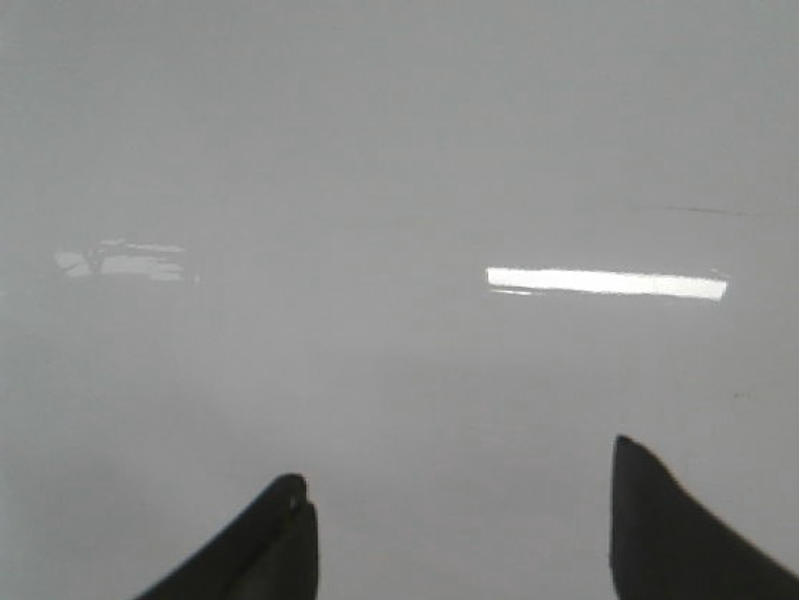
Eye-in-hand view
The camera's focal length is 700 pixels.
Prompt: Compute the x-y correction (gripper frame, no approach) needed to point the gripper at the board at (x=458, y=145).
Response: 0.2 cm to the left and 2.8 cm up.

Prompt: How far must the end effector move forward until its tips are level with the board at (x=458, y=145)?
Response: Approximately 30.8 cm.

